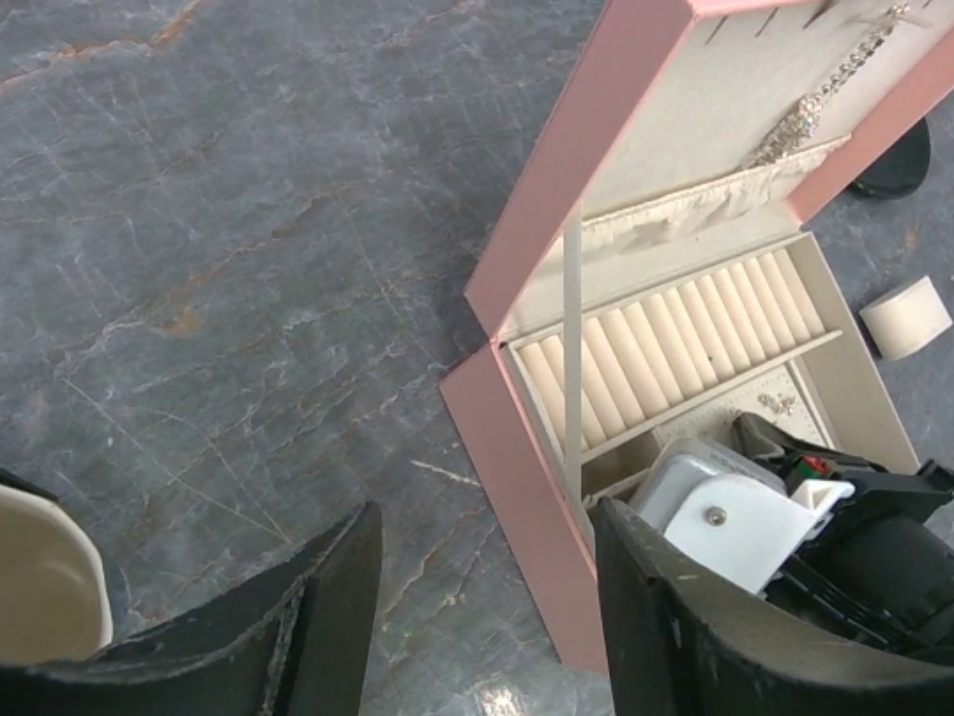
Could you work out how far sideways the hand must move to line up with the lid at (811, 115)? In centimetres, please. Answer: 14.3 centimeters right
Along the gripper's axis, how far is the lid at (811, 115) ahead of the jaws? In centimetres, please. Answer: 21.8 centimeters
